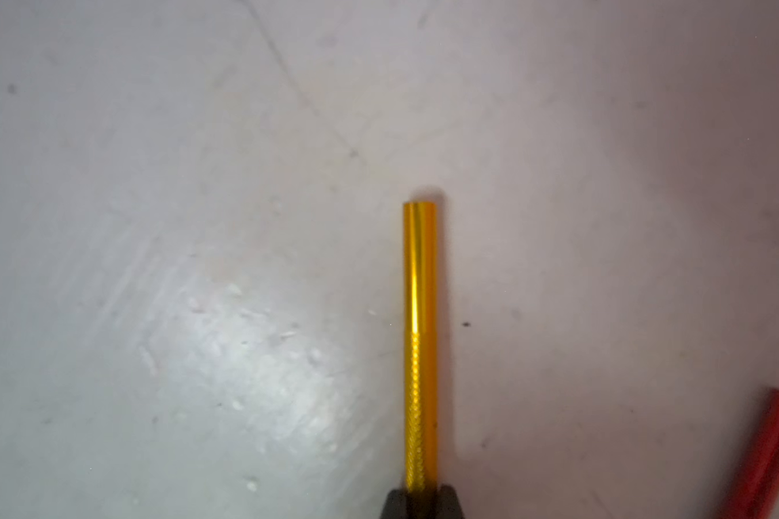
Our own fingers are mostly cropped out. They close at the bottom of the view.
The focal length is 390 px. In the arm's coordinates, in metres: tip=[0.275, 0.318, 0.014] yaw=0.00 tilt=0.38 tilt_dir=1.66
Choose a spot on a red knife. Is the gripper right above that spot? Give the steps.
Red knife: at (741, 513)
Where the gripper would land: (428, 503)
Offset right in the image ≈ 0.073 m
Offset up in the image ≈ 0.002 m
Image right, in the arm's axes = (cos(yaw), sin(yaw)) = (cos(0.00), sin(0.00)) = (1.000, 0.000)
Image up, in the arm's axes = (-sin(yaw), cos(yaw)) = (0.000, 1.000)
Move = offset right · image right + offset up · image up = 0.073 · (1.000, 0.000) + 0.002 · (0.000, 1.000) = (0.073, 0.002) m
Target = tip + move = (0.275, 0.318) + (0.073, 0.002) = (0.348, 0.320) m
Distance to move = √(0.073² + 0.002²) = 0.073 m
Lined up (within 0.02 m)? 0.073 ≥ 0.02, so no
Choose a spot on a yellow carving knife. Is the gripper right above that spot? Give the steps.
Yellow carving knife: at (422, 334)
Where the gripper would land: (428, 503)
Offset right in the image ≈ -0.002 m
Offset up in the image ≈ 0.041 m
Image right, in the arm's axes = (cos(yaw), sin(yaw)) = (cos(0.00), sin(0.00)) = (1.000, 0.000)
Image up, in the arm's axes = (-sin(yaw), cos(yaw)) = (0.000, 1.000)
Move = offset right · image right + offset up · image up = -0.002 · (1.000, 0.000) + 0.041 · (0.000, 1.000) = (-0.002, 0.041) m
Target = tip + move = (0.275, 0.318) + (-0.002, 0.041) = (0.273, 0.359) m
Distance to move = √((-0.002)² + 0.041²) = 0.041 m
Lined up (within 0.02 m)? 0.041 ≥ 0.02, so no
